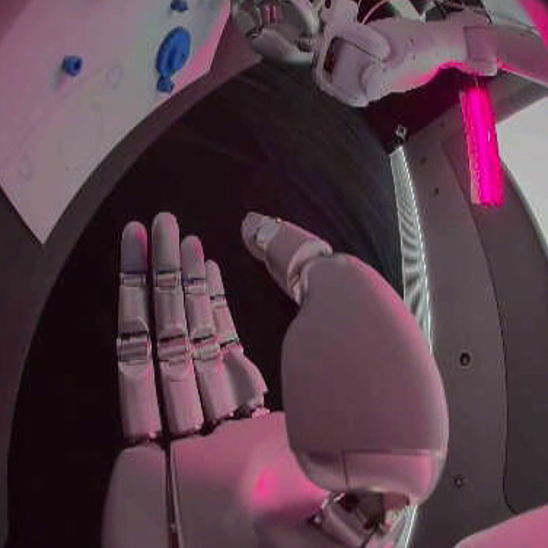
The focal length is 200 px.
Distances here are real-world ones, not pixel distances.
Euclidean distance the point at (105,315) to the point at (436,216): 108 inches.
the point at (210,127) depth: 16 inches.
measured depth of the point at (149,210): 11 inches.
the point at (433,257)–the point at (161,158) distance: 93 inches.
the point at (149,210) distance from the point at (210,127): 9 inches.
